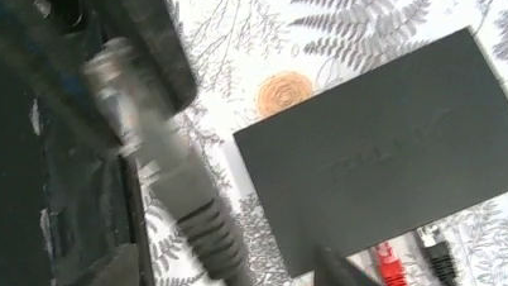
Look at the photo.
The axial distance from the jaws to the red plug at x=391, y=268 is 7 centimetres.
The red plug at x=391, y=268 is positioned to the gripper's right.
